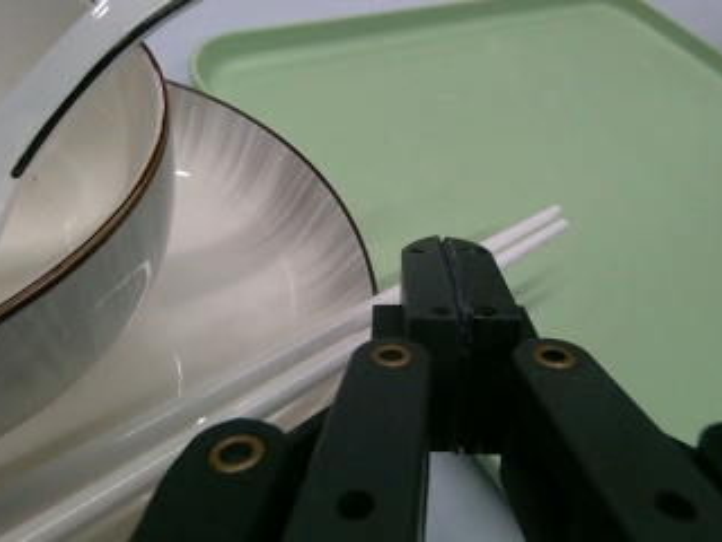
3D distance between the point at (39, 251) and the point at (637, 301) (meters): 0.214
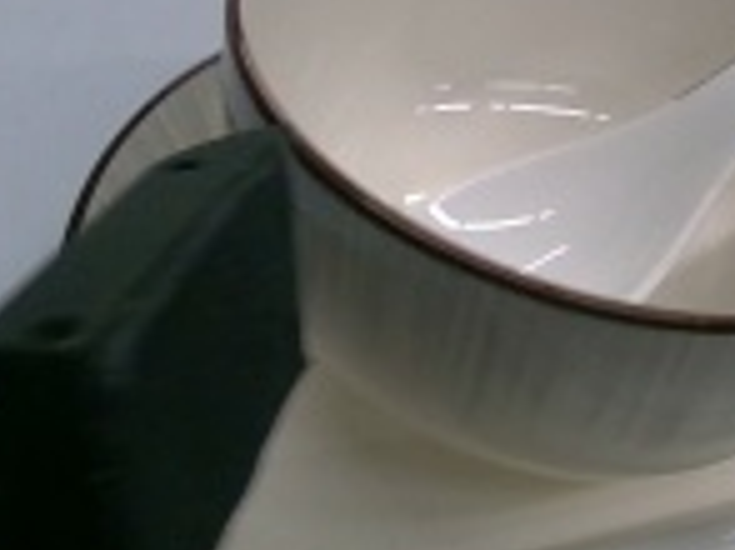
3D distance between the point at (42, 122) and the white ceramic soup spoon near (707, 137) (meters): 0.152
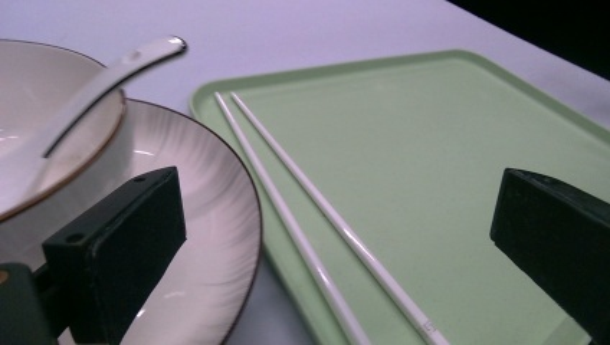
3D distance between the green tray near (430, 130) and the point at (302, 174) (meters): 0.139
